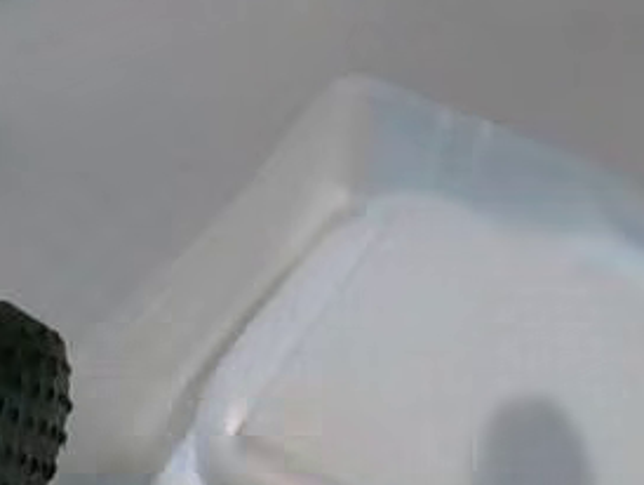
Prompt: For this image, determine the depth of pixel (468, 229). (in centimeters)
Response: 22.2 cm

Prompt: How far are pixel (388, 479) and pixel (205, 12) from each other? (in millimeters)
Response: 158 mm

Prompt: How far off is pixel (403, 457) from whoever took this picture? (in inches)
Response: 7.0 in

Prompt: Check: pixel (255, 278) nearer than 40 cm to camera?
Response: Yep

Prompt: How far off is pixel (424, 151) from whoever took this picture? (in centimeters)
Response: 24.0 cm

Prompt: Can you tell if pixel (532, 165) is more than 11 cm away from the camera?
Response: Yep

